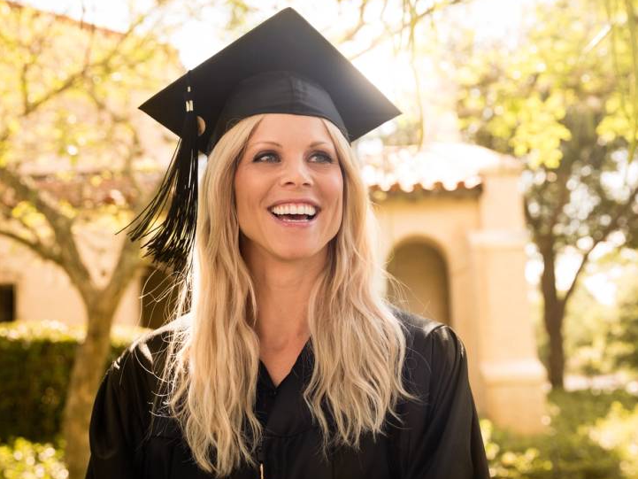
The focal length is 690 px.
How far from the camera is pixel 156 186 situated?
5502mm

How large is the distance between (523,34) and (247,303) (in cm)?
576

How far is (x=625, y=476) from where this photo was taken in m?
7.94

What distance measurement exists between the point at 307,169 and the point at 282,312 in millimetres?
479

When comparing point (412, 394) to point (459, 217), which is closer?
point (412, 394)

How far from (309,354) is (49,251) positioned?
3.94m

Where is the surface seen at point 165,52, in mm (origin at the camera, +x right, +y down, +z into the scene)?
(-1253, -1531, 5683)

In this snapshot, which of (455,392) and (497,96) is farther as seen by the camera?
(497,96)

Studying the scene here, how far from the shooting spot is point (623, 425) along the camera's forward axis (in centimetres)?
1001

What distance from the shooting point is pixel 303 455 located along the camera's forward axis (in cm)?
191

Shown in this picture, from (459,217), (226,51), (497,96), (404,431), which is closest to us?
(404,431)

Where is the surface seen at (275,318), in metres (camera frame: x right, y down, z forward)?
(-0.14, 0.26, 2.24)

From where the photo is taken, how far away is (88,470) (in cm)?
213

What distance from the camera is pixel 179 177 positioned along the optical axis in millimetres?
2296

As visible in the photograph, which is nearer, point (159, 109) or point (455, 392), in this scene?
point (455, 392)

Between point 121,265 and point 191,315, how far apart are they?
9.58 feet

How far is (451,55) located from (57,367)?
6532mm

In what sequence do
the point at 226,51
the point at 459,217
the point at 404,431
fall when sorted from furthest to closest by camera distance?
1. the point at 459,217
2. the point at 226,51
3. the point at 404,431

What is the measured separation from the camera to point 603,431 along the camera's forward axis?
9.91 meters

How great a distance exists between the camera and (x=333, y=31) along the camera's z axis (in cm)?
491

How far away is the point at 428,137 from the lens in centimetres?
746

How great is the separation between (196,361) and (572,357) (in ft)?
190

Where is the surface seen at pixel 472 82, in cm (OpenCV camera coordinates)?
(145, -148, 642)
